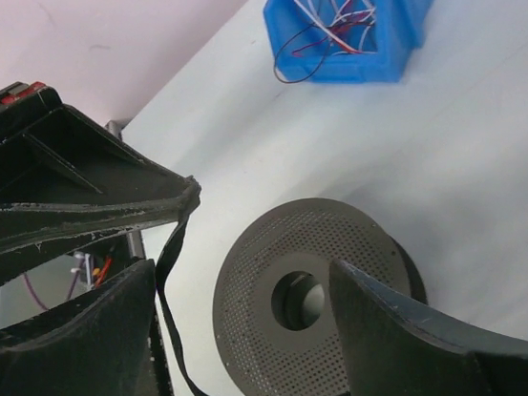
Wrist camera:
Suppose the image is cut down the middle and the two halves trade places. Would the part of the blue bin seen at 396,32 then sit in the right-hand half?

no

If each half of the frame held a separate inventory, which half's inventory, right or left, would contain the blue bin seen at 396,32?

right

